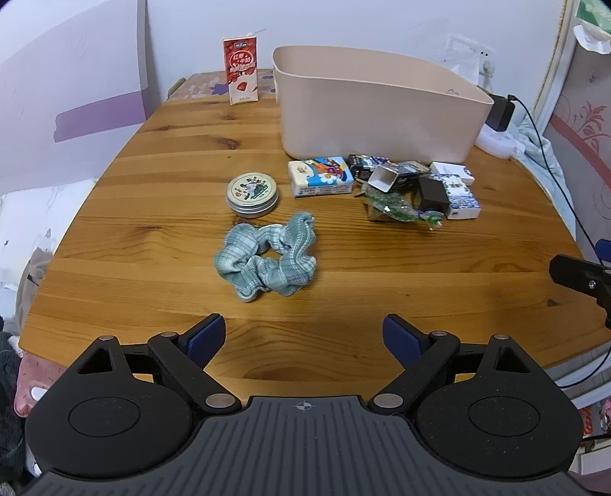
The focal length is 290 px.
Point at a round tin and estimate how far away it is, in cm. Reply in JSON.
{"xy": [251, 192], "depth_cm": 27.6}
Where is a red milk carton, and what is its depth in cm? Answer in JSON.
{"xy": [240, 50], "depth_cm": 38.3}
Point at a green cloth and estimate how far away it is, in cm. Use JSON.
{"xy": [251, 272], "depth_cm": 21.1}
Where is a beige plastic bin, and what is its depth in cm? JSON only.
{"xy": [344, 102], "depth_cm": 26.6}
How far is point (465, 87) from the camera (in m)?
0.339
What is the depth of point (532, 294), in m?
0.237
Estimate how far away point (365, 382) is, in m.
0.187
